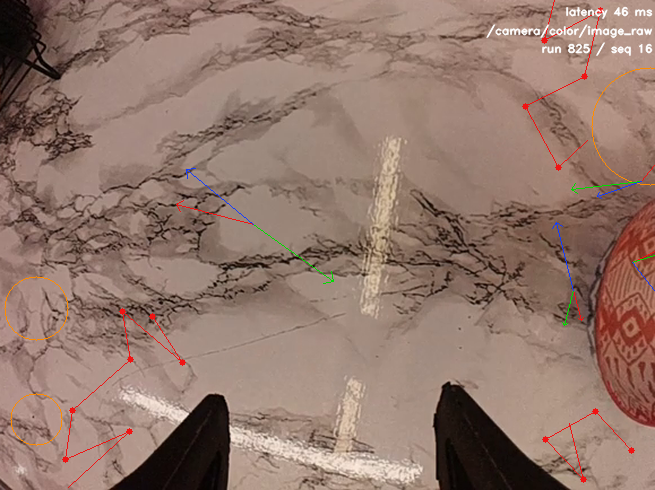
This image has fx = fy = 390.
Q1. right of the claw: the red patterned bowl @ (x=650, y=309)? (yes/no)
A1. yes

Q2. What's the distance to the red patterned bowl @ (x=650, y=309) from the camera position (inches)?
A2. 4 inches

